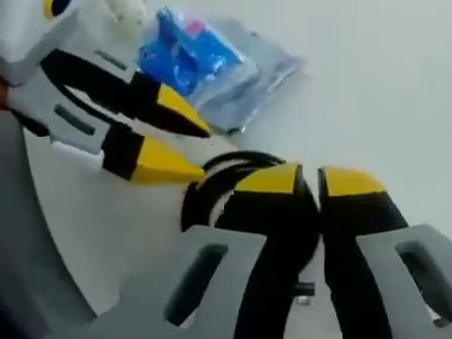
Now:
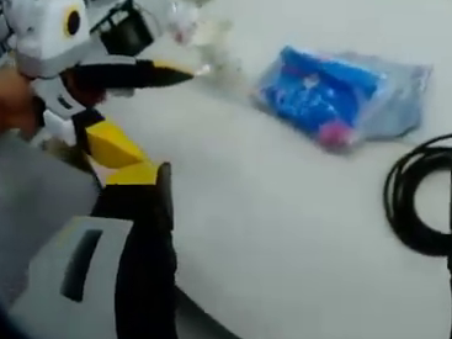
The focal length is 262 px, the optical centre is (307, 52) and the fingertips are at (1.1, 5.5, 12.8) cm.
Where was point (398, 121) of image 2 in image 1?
[233, 115]
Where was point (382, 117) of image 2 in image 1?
[216, 106]
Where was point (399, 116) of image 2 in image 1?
[237, 110]
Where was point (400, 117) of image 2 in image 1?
[237, 111]
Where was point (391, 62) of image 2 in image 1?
[272, 45]
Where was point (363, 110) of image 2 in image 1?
[198, 94]
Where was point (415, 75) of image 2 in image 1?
[280, 67]
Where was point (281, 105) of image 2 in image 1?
[146, 67]
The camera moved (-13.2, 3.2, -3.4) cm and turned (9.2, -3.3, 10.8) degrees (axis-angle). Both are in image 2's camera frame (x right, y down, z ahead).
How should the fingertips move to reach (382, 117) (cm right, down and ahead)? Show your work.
Same point in image 1: (216, 106)
Lens distortion: small
Corrected for the turn = (216, 106) rotated by (-9.2, 3.3, -10.8) degrees = (244, 166)
Shift in x = 244 - 382 = -138 px
Pixels from centre = 244 - 307 = -63 px
Depth = (focal length × move right - pixels from centre × move ahead) / shift = (262 × (-13.2) - (-63) × (-3.4)) / (-138) = (-3458.4 - 214.2) / (-138) = -3672.6 / (-138) = 26.6 cm
Right of the camera ≈ 7.9 cm
Down from the camera ≈ 7.0 cm
Offset = (right, down, depth) - fingertips = (7.9, 7.0, 26.6) - (1.1, 5.5, 12.8) = (6.8, 1.5, 13.8) cm
Between the fingers? no
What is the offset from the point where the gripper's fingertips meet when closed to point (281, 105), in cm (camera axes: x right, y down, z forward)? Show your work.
Same point in image 1: (146, 67)
Lens distortion: too large to triangulate
Depth by eye ≈ 29.9 cm
Right of the camera ≈ -3.1 cm
Down from the camera ≈ 6.2 cm
Offset = (right, down, depth) - fingertips = (-3.1, 6.2, 29.9) - (1.1, 5.5, 12.8) = (-4.2, 0.7, 17.1) cm
Between the fingers? no
